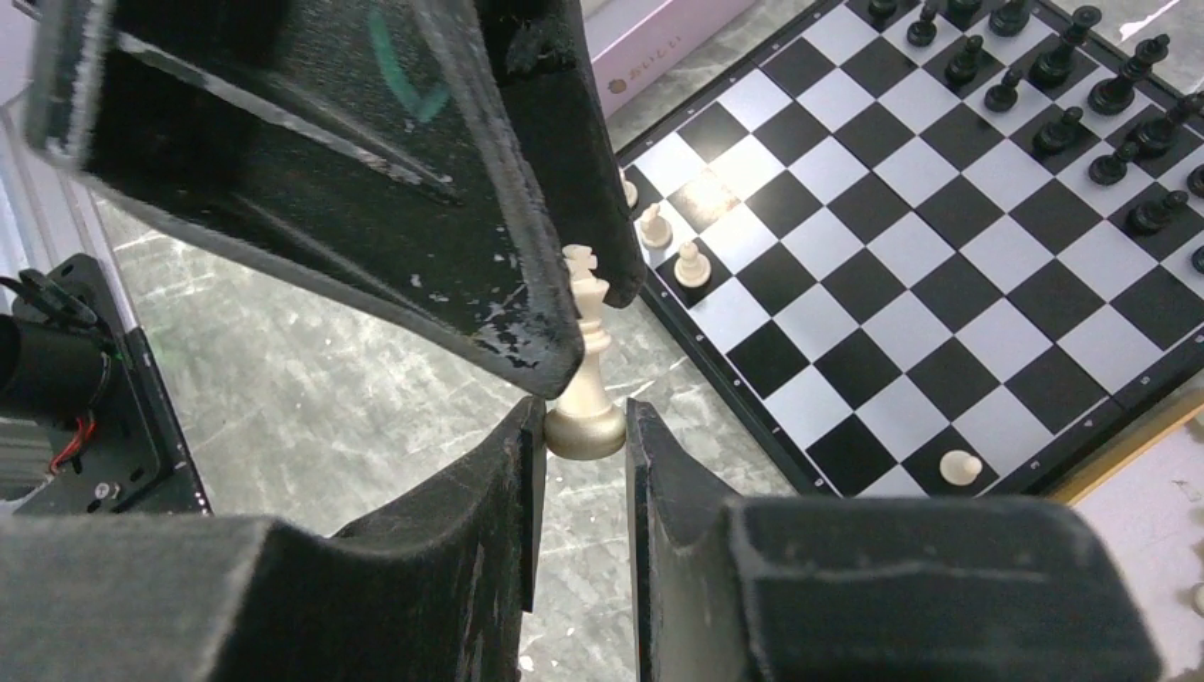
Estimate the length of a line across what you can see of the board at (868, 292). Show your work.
True span ≈ 24.6 cm
Edges: (729, 402), (1095, 115)
Span in pixels = √((1095 - 729)² + (402 - 115)²) = 465 px
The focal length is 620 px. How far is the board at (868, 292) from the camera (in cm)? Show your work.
Depth = focal length × true span / span in pixels = 620 × 24.6 / 465 = 32.8 cm
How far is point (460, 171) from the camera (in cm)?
9.5
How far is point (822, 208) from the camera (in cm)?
33.9
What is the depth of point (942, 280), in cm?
31.6
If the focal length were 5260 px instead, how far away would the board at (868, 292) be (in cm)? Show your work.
Depth = focal length × true span / span in pixels = 5260 × 24.6 / 465 = 278.3 cm
